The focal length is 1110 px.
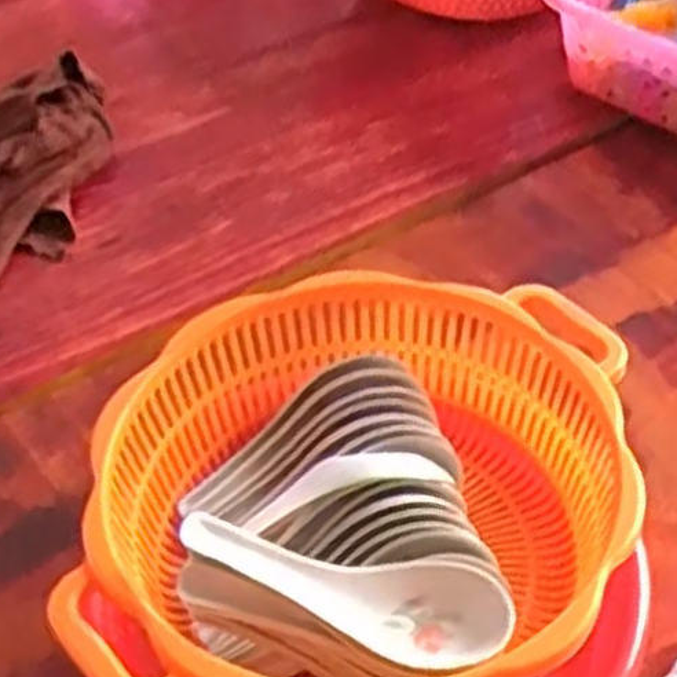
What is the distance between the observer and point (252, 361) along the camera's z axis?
0.539 m

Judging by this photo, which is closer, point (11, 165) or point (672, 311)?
point (672, 311)

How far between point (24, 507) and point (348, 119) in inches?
14.02

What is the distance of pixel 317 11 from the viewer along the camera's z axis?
2.932ft

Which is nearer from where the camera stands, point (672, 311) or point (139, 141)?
point (672, 311)

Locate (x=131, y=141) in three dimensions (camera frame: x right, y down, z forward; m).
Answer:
(-0.136, -0.129, 0.775)

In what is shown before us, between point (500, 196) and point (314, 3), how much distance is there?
0.911ft

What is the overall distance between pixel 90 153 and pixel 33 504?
265mm

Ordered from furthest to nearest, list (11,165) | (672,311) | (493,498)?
(11,165)
(672,311)
(493,498)

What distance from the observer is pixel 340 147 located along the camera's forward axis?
755 millimetres

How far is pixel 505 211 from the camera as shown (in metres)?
0.708

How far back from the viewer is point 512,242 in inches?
27.27

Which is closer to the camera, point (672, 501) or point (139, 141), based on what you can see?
point (672, 501)

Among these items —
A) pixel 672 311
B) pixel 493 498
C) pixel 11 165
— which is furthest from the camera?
pixel 11 165

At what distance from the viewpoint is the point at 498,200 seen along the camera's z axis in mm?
713

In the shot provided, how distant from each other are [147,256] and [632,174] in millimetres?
317

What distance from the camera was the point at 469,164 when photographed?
29.23 inches

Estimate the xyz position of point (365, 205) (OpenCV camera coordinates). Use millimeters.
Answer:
(18, -82, 710)

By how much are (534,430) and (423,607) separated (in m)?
0.119

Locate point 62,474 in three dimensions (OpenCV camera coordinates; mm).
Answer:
(-139, 70, 575)

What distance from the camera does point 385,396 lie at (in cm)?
52.2

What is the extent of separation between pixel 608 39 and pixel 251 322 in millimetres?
343

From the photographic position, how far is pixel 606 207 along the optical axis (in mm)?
717
